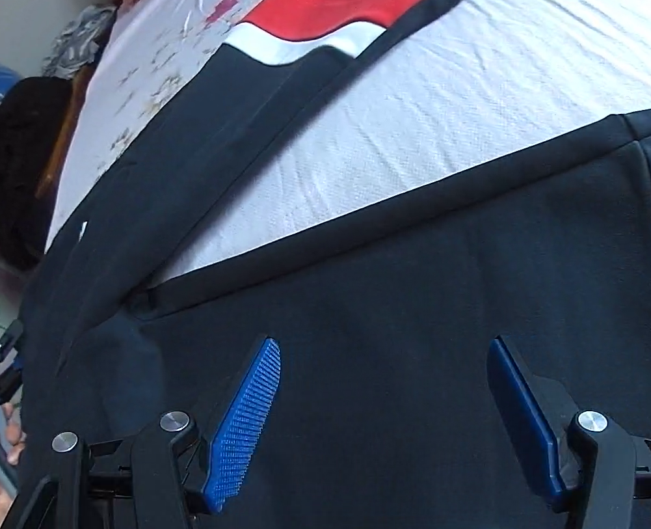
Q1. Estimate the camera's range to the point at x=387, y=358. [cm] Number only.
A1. 17.3

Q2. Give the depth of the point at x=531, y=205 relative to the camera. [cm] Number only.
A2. 15.8

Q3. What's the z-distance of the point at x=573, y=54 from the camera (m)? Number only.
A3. 0.179

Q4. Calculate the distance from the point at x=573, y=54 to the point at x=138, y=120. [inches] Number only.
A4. 18.8

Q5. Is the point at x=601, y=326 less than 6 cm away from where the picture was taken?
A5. no

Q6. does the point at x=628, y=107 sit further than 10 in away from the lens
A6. no

